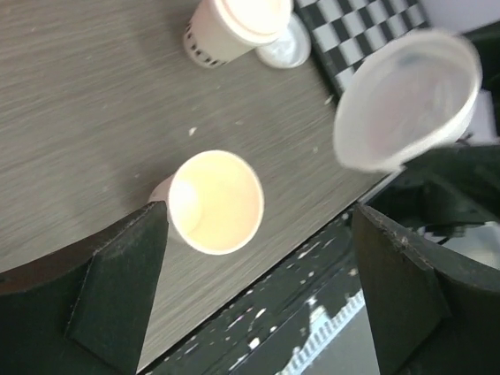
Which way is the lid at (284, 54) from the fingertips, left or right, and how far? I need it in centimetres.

3.0 cm to the right

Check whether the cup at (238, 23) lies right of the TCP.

Nope

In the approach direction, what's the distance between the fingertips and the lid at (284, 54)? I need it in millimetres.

372 mm

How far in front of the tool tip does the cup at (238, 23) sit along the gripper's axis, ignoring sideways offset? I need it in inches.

10.0 in

